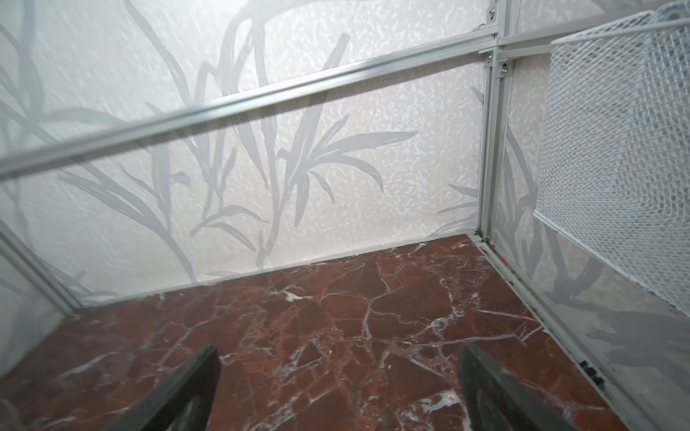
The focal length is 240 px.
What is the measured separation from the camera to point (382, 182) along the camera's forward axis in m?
0.59

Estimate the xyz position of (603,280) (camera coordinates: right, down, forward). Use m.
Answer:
(0.384, 0.085, 0.349)

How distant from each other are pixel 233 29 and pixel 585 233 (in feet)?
1.95

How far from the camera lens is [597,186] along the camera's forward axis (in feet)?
0.80

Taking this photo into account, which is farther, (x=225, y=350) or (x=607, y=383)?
(x=225, y=350)

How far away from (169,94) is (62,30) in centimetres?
19.2

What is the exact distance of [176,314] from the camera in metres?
0.59

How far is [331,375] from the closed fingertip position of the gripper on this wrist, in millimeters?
349

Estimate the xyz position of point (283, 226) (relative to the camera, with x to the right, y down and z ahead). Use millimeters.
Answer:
(-137, 22, 638)

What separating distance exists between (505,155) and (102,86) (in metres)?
0.84

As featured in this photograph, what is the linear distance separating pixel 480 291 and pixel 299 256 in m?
0.44

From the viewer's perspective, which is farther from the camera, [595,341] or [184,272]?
[184,272]

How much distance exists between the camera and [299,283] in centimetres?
58.2

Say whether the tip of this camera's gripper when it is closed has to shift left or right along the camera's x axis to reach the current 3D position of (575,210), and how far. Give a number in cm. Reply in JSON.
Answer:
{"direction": "right", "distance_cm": 25.6}

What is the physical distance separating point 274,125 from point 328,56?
16.8 centimetres

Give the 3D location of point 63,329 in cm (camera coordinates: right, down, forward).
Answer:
(-72.3, 27.7, 64.2)

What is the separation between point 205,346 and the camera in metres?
0.49

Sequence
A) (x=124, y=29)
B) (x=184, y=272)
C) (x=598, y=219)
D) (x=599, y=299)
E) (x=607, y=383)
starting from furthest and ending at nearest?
1. (x=184, y=272)
2. (x=124, y=29)
3. (x=599, y=299)
4. (x=607, y=383)
5. (x=598, y=219)

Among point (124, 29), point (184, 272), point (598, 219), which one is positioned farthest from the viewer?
point (184, 272)

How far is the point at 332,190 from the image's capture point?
59.7 cm

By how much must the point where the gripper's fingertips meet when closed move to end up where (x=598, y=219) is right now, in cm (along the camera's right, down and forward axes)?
(26.0, -4.8, 14.4)

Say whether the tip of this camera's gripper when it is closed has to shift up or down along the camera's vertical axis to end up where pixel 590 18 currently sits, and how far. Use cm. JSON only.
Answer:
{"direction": "up", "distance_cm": 27.2}

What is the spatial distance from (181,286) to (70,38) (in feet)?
1.82

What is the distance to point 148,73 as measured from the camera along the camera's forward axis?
0.48 meters

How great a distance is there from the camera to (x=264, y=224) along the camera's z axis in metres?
0.64

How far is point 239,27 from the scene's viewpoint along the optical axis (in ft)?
1.47

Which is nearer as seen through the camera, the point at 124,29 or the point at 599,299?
the point at 599,299
